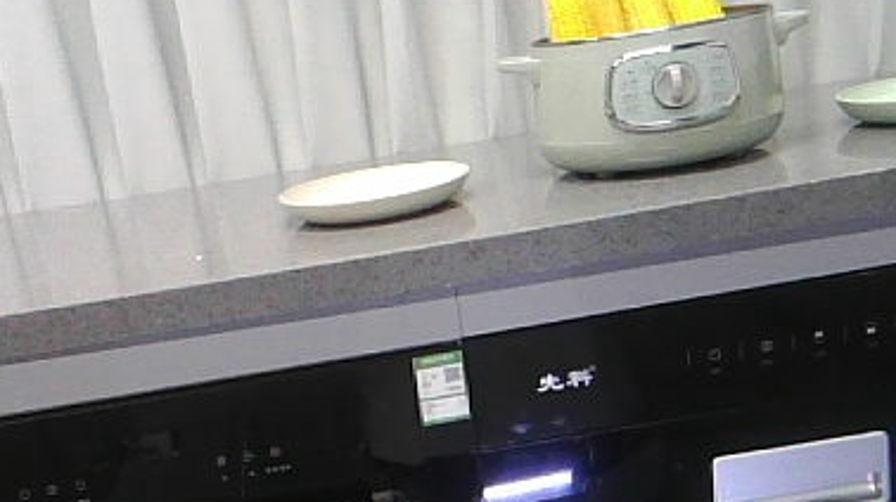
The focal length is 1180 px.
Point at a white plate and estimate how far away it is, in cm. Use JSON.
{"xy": [325, 207], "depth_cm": 115.8}
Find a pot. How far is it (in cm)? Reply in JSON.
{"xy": [674, 95], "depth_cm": 107.2}
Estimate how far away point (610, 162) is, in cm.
112.8
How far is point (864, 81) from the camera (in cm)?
159.4
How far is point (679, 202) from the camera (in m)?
1.006
